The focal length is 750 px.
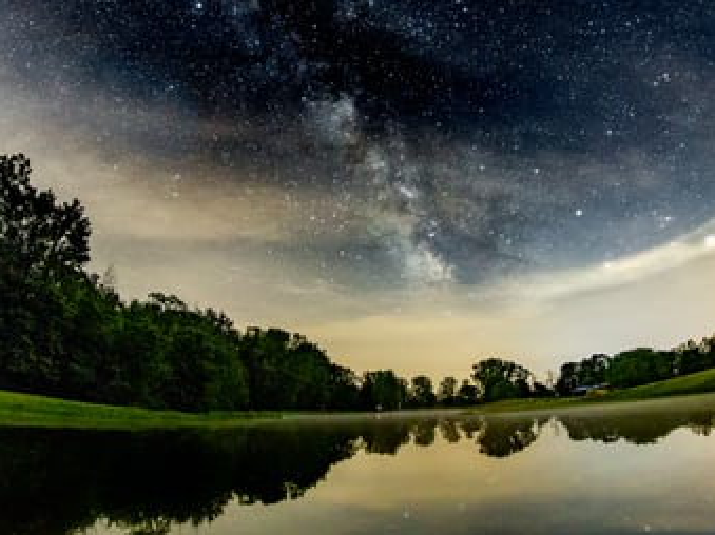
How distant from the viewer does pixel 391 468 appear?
33529 millimetres

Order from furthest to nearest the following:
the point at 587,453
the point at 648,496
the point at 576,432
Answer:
the point at 576,432 > the point at 587,453 > the point at 648,496

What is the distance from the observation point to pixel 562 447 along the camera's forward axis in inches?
1553

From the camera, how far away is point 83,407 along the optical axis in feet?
219

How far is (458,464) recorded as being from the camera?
1332 inches

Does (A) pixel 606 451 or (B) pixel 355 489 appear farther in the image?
(A) pixel 606 451

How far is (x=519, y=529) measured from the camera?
1722 centimetres

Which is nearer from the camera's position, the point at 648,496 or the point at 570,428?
the point at 648,496

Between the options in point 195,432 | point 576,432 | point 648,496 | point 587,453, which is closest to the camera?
point 648,496

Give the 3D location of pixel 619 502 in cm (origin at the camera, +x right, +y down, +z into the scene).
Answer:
(666, 599, 1987)

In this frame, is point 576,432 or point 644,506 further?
point 576,432

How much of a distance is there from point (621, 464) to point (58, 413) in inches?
1743

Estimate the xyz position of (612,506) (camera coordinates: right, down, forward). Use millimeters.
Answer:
(6331, 5944, 19370)

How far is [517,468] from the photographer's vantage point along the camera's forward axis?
30.6m

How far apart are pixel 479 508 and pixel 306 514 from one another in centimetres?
460

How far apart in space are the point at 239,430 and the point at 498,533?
54.2 m

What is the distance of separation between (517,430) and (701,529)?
47.5 m

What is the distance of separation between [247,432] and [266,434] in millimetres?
3050

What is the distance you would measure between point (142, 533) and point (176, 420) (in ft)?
214

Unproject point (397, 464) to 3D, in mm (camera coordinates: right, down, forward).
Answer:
(1819, 9145, 35629)

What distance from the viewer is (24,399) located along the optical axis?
191 feet

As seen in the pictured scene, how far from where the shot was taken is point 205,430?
65.3 meters

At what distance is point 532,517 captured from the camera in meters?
18.8
